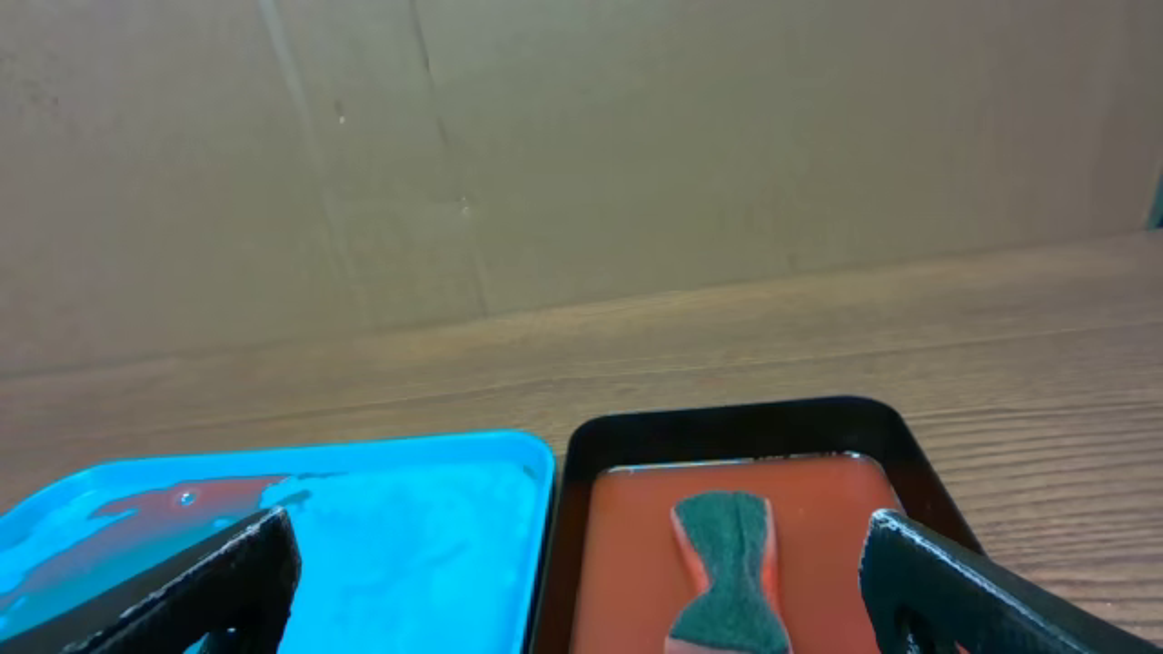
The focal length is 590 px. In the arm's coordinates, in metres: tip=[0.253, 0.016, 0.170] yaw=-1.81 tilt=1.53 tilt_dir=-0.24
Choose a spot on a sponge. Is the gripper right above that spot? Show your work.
Sponge: pixel (724, 524)
Where the gripper would land: below the image
Error right in the image ~ 0.047 m
Error up in the image ~ 0.147 m
Image right, in the arm's axes = (cos(yaw), sin(yaw)) = (cos(-1.81), sin(-1.81)) = (-0.237, -0.972)
Image up, in the arm's axes = (-sin(yaw), cos(yaw)) = (0.972, -0.237)
Move = error right * image right + error up * image up = 0.047 * (-0.237, -0.972) + 0.147 * (0.972, -0.237) = (0.132, -0.081) m
Target = tip + move = (0.253, 0.016) + (0.132, -0.081) = (0.385, -0.065) m
Length of the move = sqrt(0.132**2 + (-0.081)**2) = 0.155 m
Lined up (within 0.02 m)? 0.155 >= 0.02, so no
